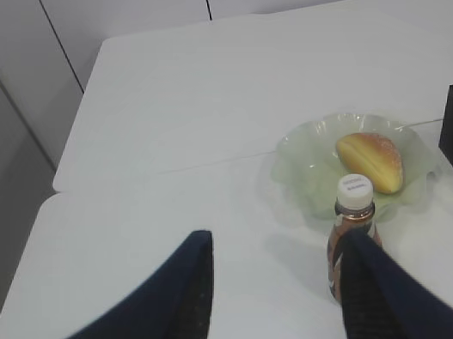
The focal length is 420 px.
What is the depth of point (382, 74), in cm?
82.6
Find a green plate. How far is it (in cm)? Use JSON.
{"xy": [309, 166], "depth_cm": 62.9}
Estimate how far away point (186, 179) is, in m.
0.660
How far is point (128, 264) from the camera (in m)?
0.546
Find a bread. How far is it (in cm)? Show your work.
Pixel: (370, 155)
Edges: (344, 136), (402, 179)
Apparent span = sqrt((402 - 344)^2 + (179 - 136)^2) = 72 px
Physical span: about 10.0 cm
Distance = focal length * physical span / apparent span = 420 * 10.0 / 72 = 58.3 cm
